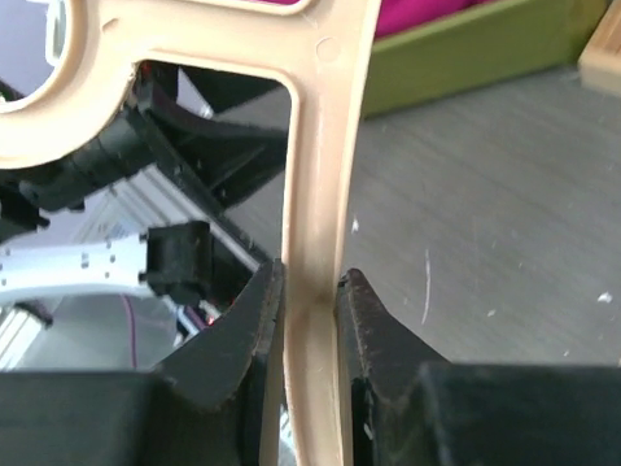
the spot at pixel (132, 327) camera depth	31.9 inches
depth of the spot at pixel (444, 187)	25.0 inches
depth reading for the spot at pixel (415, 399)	1.6 inches
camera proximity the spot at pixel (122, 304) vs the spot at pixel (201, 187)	The spot at pixel (201, 187)
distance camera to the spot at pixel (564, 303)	21.3 inches
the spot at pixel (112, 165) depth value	15.4 inches
